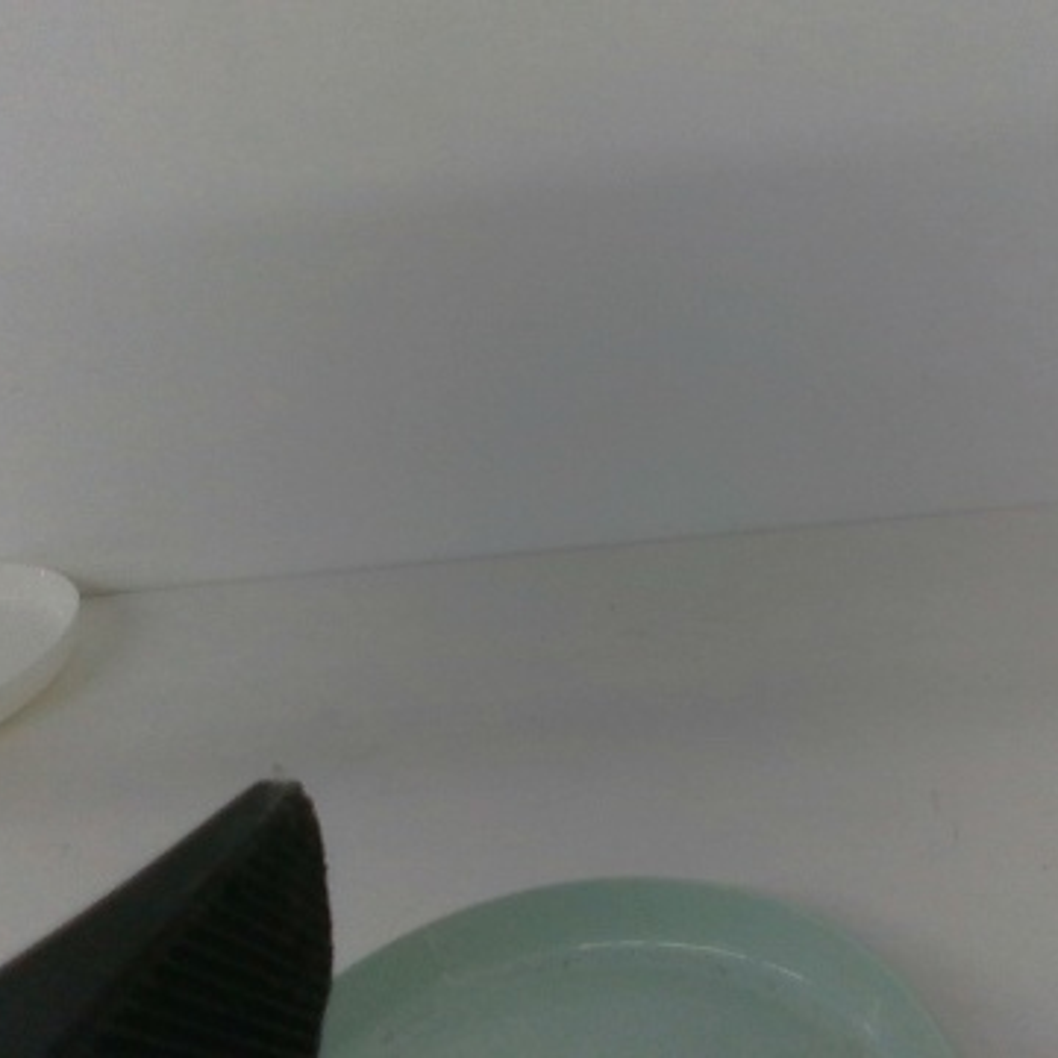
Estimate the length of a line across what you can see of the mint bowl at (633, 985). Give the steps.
Actual span ≈ 14.9 cm
Edges: (351, 968), (889, 968)
Span in the image = 889 - 351 = 538 px
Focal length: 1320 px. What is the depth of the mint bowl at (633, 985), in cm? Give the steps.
Depth = focal length · actual span / span in the image = 1320 · 14.9 / 538 = 36.6 cm
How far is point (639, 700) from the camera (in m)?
0.53
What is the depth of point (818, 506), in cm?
65.5
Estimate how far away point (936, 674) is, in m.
0.52
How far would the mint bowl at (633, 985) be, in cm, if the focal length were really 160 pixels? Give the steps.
Depth = focal length · actual span / span in the image = 160 · 14.9 / 538 = 4.4 cm
